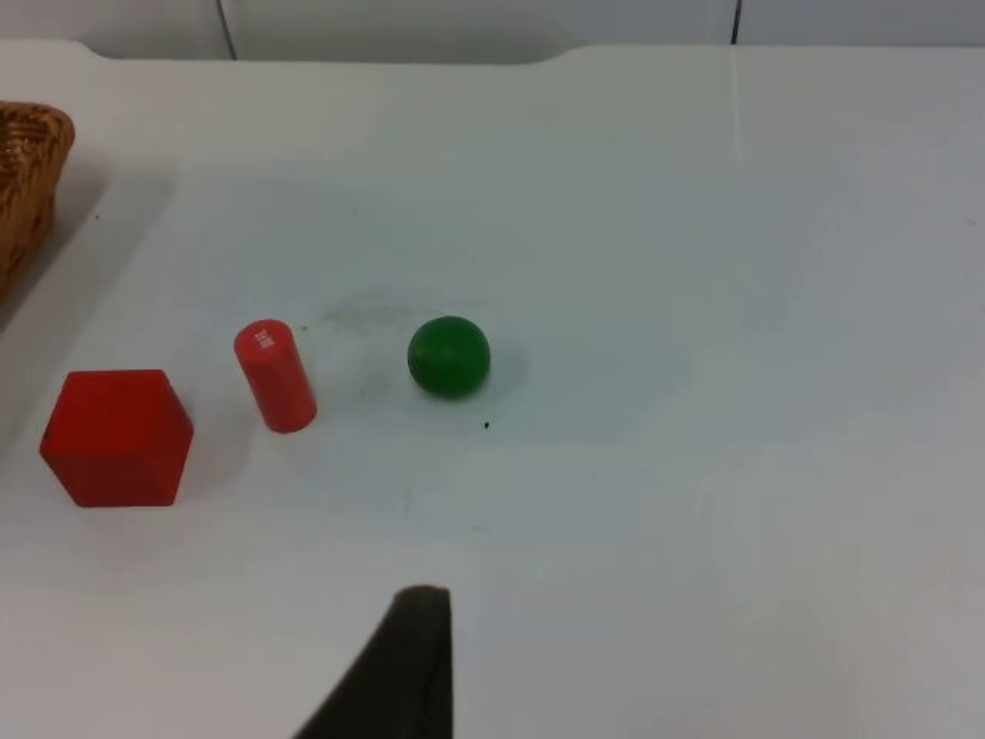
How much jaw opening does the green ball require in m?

0.044

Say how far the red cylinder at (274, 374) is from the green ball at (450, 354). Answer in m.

0.090

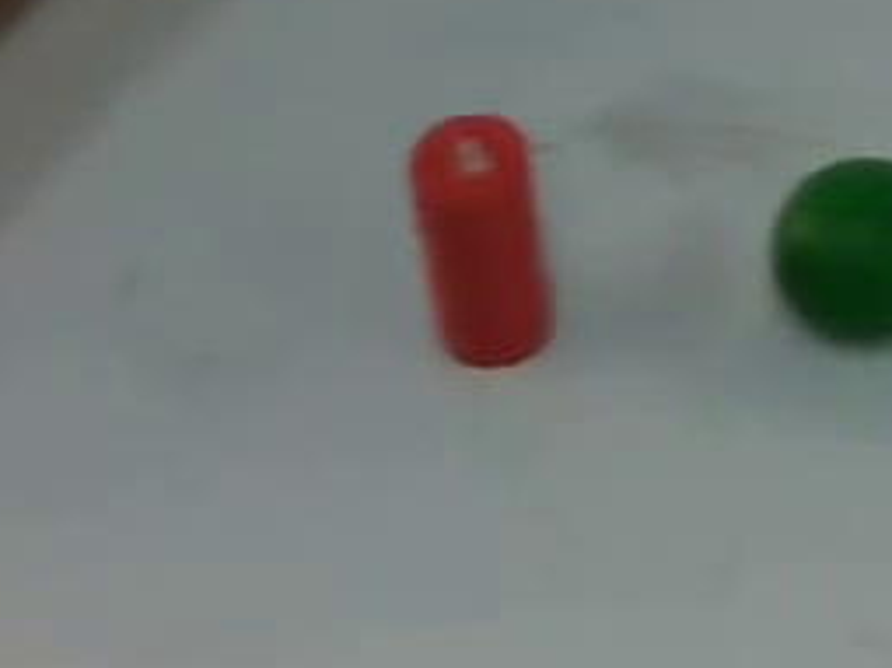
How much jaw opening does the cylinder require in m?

0.028

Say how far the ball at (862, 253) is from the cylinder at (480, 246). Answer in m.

0.089

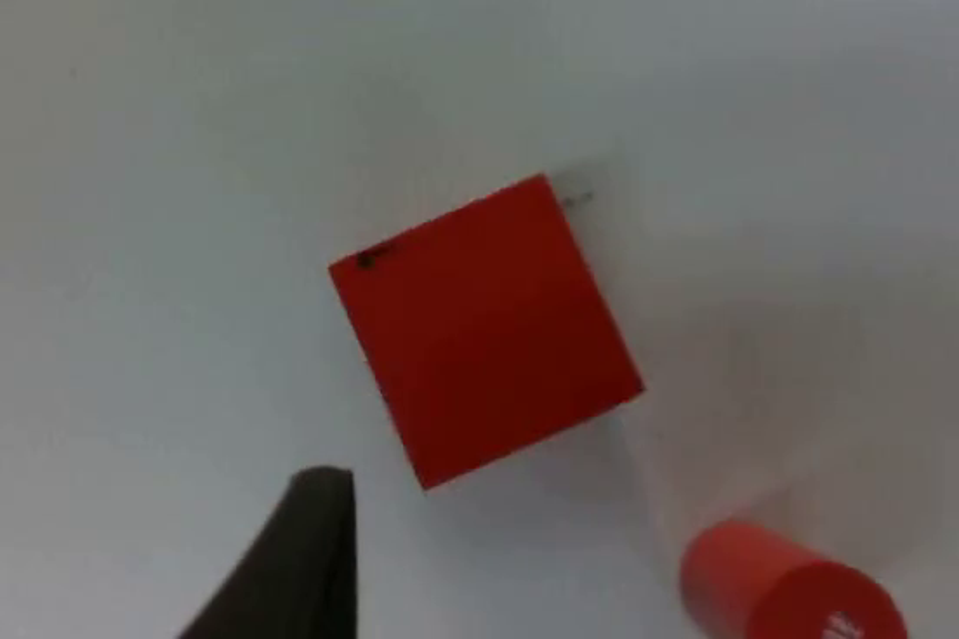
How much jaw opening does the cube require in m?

0.050

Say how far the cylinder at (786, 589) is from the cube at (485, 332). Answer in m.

0.072

